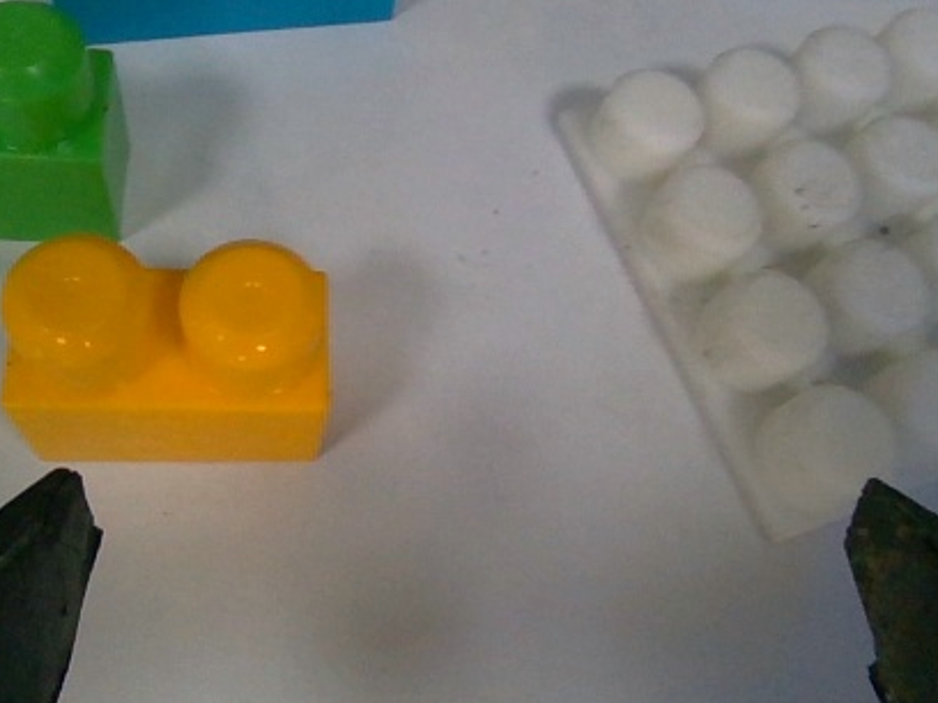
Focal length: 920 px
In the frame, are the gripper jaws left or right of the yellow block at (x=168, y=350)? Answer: right
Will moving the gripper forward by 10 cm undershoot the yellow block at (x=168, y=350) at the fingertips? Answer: No.
